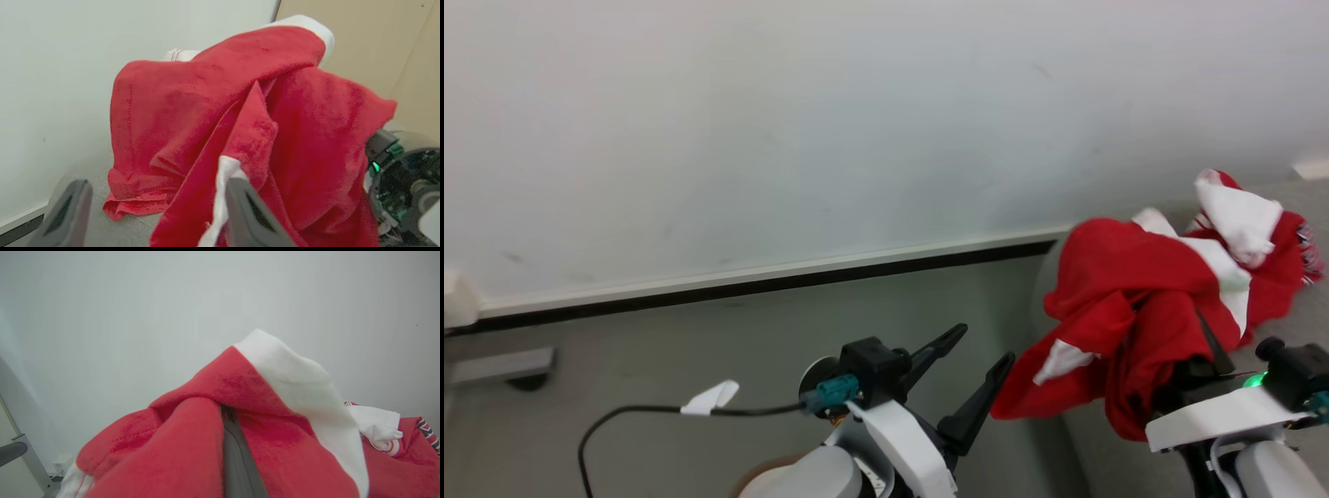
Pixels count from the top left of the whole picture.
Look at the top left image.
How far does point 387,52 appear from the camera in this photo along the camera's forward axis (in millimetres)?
1487

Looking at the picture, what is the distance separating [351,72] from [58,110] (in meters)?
1.239

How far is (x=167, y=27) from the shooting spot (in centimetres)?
103.4

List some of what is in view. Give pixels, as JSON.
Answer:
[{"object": "hanging garment", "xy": [260, 127]}]

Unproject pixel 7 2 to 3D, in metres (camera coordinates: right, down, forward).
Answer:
(-0.376, -0.223, 0.554)

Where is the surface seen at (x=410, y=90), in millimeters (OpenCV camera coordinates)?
(723, -121, 1449)

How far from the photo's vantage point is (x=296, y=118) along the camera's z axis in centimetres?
17.9

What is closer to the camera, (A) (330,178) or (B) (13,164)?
(A) (330,178)

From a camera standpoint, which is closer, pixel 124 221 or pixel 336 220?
pixel 336 220

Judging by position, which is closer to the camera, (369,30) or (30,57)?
(30,57)

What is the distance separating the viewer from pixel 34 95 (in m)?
0.665

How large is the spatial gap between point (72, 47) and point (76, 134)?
23.0 centimetres

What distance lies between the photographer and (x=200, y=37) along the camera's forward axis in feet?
4.086

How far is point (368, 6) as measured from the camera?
4.863 ft

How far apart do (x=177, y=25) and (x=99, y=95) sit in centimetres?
37.2

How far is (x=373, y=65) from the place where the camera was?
59.86 inches

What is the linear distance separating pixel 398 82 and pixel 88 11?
1.233 m

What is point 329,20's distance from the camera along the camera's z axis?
155.6cm
